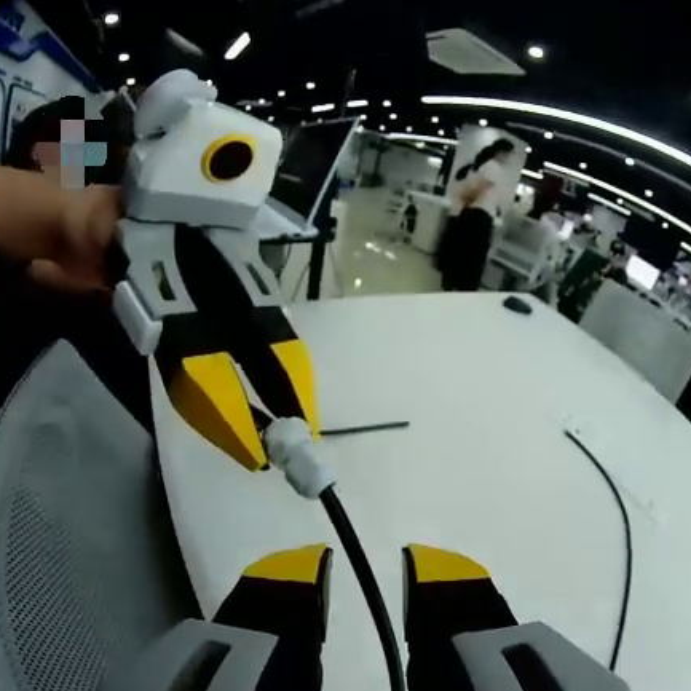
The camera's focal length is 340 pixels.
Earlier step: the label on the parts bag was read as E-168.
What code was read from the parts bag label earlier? E-168
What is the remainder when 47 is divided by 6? The remainder is 5, because 6 times 7 is 42.
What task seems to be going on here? Someone seems to be using hand-held grippers to handle a cable and its fitting.
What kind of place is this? A large indoor office or workspace
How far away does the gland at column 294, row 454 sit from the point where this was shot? approx. 5 in
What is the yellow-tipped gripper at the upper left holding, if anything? A pale fitting on a black cable
